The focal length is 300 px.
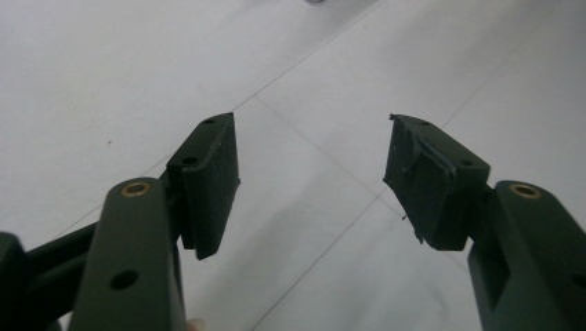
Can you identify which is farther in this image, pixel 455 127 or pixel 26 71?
pixel 26 71

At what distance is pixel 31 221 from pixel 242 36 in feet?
0.524

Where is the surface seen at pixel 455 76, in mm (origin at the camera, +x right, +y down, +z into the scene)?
(99, -55, 183)

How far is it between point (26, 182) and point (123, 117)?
0.186 ft

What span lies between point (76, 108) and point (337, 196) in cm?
16.1

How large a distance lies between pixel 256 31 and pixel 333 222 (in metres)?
0.145

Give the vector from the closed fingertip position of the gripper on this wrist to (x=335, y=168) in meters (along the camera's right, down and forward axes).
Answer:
(0.017, 0.006, 0.046)

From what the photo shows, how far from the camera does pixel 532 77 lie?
7.10 inches

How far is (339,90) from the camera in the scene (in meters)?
0.180

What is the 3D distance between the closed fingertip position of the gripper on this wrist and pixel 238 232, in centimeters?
5.6

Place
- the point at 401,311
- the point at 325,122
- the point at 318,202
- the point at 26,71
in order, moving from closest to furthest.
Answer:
the point at 401,311 → the point at 318,202 → the point at 325,122 → the point at 26,71

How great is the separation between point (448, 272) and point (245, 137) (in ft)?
0.385

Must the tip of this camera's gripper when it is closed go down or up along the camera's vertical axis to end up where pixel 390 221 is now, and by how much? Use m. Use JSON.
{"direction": "down", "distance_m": 0.031}

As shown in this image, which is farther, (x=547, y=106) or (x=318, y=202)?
(x=547, y=106)

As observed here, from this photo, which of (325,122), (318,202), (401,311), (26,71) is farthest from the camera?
(26,71)

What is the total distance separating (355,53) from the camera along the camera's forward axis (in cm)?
19.5

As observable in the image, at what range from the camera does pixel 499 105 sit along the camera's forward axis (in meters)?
0.171

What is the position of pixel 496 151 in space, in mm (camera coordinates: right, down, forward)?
(108, -8, 157)

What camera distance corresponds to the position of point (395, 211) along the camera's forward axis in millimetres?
142

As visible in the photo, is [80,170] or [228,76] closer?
[80,170]

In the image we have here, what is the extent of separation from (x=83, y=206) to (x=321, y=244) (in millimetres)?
117

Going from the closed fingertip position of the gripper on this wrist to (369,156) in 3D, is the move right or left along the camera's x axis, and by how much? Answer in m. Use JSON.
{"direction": "right", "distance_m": 0.035}

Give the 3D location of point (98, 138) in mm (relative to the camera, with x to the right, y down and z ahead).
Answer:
(-108, -15, 166)

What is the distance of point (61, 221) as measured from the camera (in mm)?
142

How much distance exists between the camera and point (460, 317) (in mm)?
119

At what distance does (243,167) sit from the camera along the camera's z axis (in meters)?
0.155

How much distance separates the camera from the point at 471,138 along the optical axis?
0.161 m
